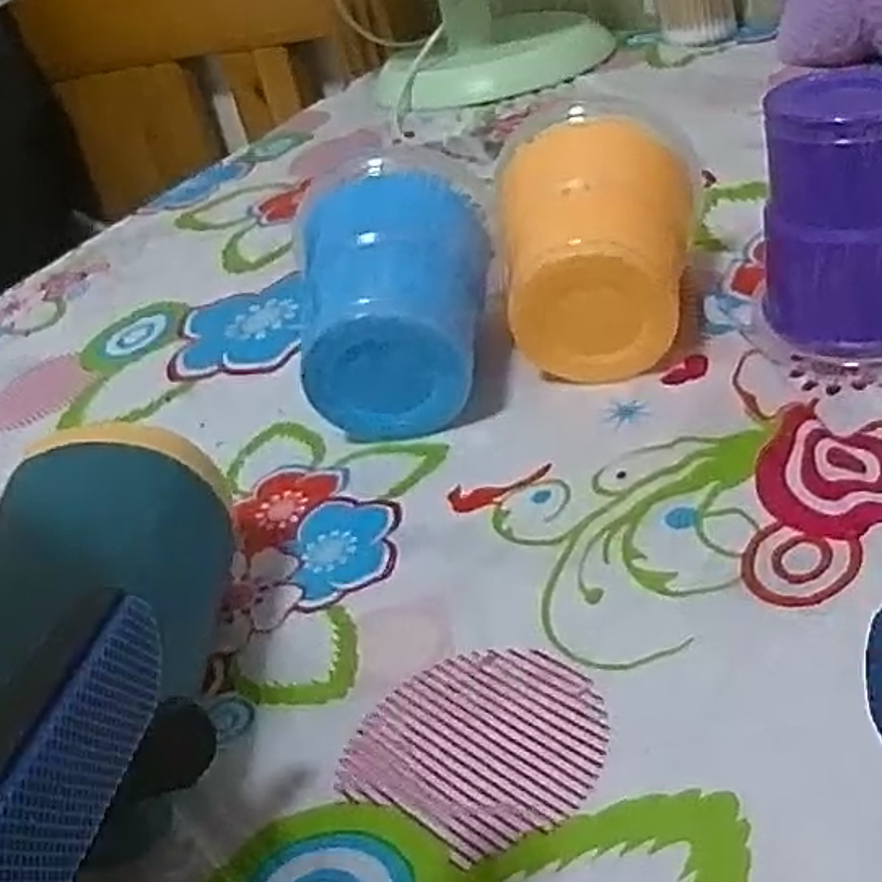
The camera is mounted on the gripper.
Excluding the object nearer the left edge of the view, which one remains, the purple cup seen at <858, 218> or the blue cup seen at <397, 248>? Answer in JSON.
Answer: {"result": "the purple cup"}
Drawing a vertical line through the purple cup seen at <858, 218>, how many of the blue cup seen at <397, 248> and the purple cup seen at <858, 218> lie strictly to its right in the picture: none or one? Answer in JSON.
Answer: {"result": "none"}
